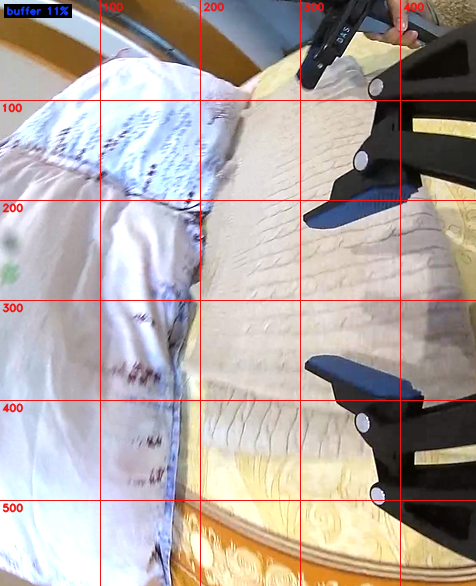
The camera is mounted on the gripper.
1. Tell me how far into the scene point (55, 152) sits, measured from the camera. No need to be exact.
0.28 m
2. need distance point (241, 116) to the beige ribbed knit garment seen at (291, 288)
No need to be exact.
0.43 m
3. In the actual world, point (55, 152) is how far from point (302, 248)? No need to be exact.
0.38 m
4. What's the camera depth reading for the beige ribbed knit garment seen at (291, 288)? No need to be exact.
0.21 m
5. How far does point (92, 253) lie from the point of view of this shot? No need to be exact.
0.25 m
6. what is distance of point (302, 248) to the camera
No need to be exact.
0.22 m
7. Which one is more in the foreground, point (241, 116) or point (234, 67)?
point (241, 116)
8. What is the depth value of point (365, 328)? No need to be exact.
0.15 m
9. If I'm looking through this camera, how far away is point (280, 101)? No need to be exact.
0.36 m
